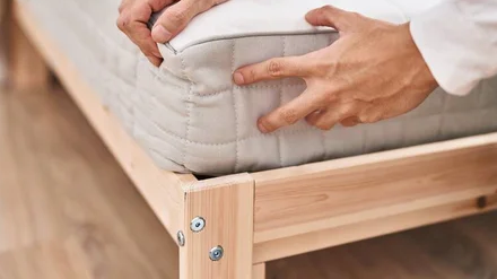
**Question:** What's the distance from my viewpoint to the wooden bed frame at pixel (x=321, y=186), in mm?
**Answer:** 1204

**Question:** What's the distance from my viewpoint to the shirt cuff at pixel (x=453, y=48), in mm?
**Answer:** 1077

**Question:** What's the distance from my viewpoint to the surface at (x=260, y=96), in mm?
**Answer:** 1178

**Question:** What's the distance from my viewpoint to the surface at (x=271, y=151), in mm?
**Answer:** 1199

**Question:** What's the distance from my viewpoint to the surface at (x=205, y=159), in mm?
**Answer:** 1167

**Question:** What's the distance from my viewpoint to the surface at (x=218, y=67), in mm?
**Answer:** 1148

